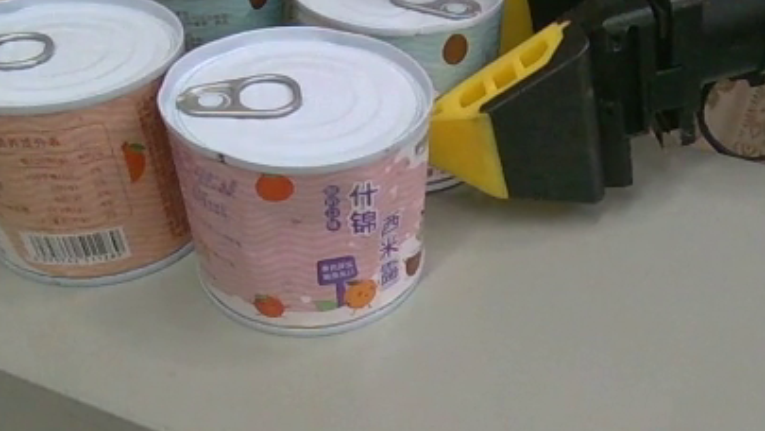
**What's the biggest dimension of the pink-labelled can at (299, 172)?
A: 9.5 cm
B: 17.7 cm**
A

**Does the pink-labelled can at (299, 172) measure less than 3 cm from side to side?
A: No
B: Yes**
A

**What distance is the pink-labelled can at (299, 172) from the camera at?
A: 180.9 cm
B: 84.2 cm
C: 39.2 cm
D: 18.3 cm**
D

